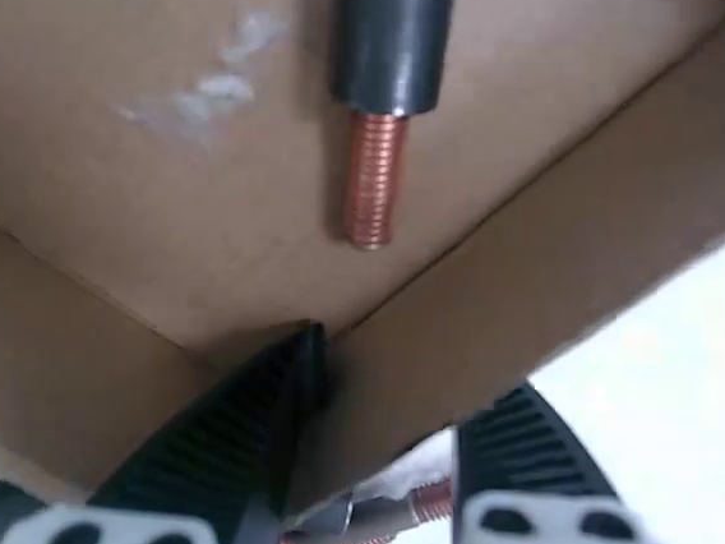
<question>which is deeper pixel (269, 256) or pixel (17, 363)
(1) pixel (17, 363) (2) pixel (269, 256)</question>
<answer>(2)</answer>
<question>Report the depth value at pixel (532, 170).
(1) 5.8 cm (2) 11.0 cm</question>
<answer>(2)</answer>
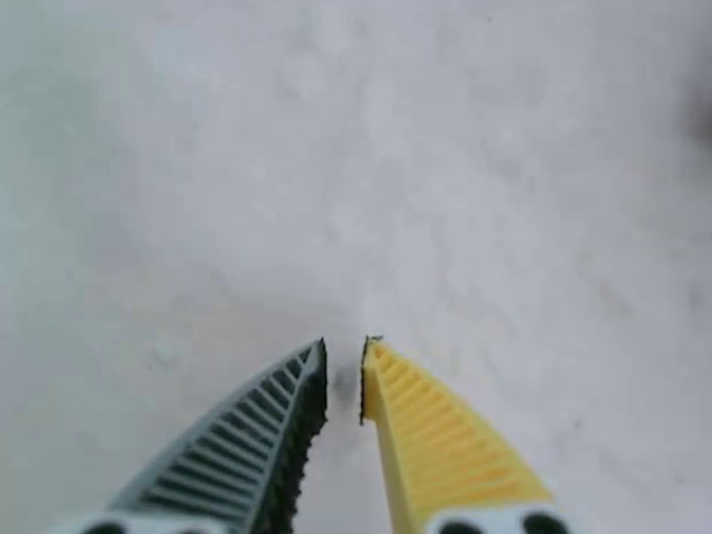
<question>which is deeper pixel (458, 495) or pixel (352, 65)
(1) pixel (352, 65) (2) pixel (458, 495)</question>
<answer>(1)</answer>
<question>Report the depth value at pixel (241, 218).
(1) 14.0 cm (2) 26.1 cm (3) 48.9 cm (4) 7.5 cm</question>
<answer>(1)</answer>
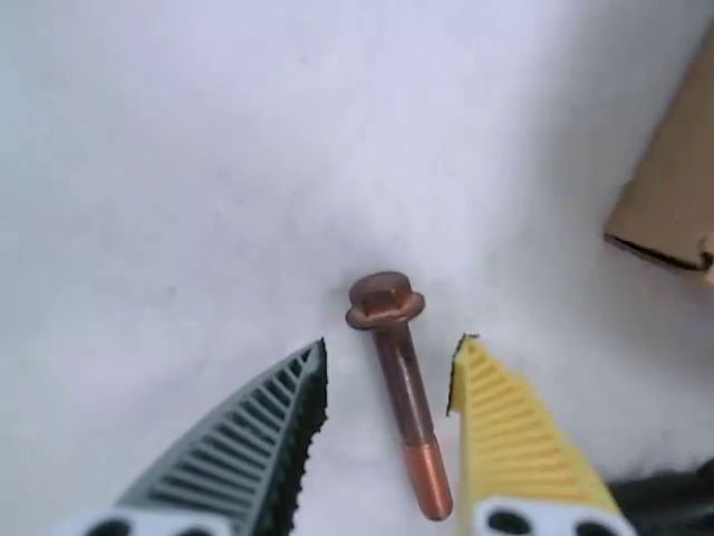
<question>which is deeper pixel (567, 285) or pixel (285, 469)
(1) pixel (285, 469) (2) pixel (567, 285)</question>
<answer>(2)</answer>
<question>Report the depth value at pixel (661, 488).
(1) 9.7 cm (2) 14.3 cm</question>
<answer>(2)</answer>
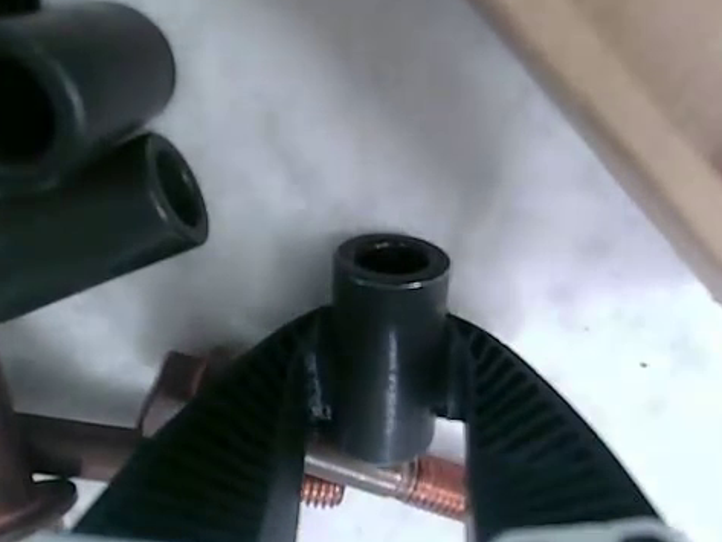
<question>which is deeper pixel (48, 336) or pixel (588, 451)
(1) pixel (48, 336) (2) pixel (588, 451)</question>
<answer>(1)</answer>
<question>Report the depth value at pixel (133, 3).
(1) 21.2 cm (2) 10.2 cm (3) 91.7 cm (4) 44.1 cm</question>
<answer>(2)</answer>
